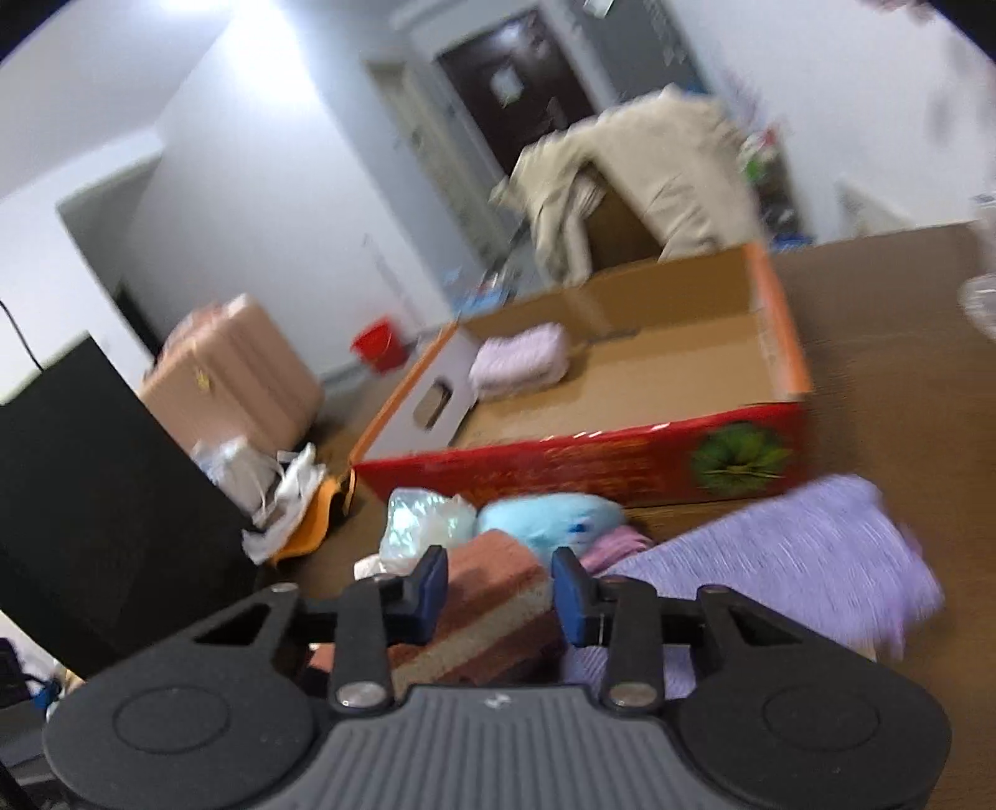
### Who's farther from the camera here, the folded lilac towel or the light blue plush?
the folded lilac towel

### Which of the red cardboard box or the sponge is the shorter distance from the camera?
It looks like the sponge is nearer.

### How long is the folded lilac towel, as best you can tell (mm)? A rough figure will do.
Around 102 mm, longest side.

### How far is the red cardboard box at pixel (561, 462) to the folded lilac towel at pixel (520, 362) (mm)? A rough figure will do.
The distance is about 183 mm.

